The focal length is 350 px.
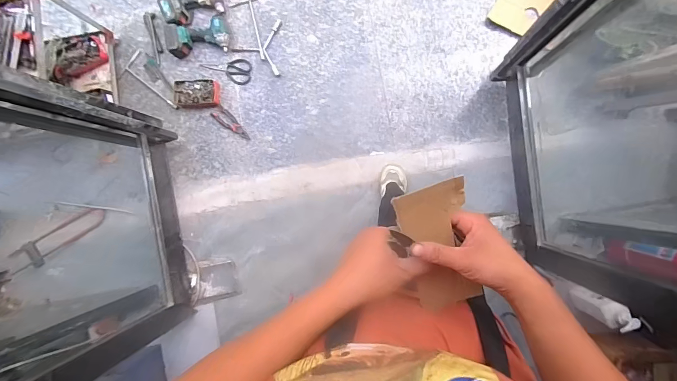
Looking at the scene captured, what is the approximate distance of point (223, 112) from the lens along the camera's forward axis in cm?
148.6

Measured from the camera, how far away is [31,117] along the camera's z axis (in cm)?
101.8

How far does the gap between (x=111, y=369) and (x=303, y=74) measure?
122.6 cm

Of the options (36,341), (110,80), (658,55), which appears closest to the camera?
(36,341)

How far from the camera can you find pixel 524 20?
4.407ft

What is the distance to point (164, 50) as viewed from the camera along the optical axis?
147.9cm

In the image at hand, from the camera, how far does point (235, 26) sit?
1.458m

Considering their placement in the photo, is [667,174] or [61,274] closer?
[667,174]

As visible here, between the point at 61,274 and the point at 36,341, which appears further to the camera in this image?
the point at 61,274

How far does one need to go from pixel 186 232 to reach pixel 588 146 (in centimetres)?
164.6

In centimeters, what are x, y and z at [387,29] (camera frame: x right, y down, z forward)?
(20.7, -66.8, 141.4)

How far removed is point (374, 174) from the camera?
140.5 cm

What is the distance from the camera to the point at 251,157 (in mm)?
1475

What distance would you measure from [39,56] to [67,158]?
548 millimetres

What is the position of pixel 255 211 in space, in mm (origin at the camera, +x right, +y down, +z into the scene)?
(-335, 84, 1457)

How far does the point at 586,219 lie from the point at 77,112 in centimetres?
166.3

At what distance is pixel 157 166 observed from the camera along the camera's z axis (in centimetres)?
141.3

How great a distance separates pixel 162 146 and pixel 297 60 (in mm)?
638

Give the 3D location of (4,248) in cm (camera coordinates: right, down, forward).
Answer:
(-130.3, 22.4, 147.4)

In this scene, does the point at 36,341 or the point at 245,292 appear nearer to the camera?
the point at 36,341

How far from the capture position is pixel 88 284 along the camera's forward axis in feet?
5.186

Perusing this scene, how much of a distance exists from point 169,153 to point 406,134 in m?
0.988

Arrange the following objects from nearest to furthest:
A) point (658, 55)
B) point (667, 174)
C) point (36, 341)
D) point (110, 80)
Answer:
point (36, 341), point (658, 55), point (667, 174), point (110, 80)
